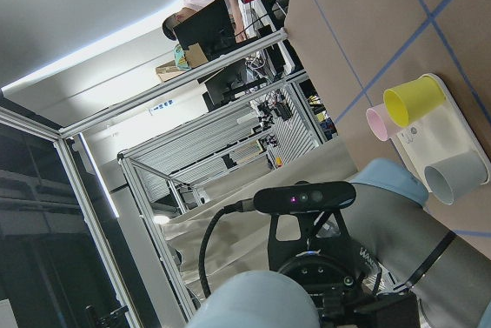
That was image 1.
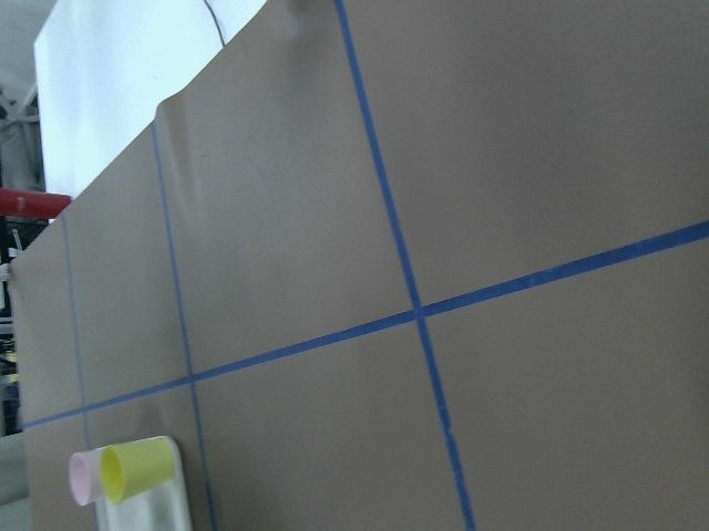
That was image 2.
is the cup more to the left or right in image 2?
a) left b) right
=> a)
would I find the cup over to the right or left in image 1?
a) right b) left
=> a)
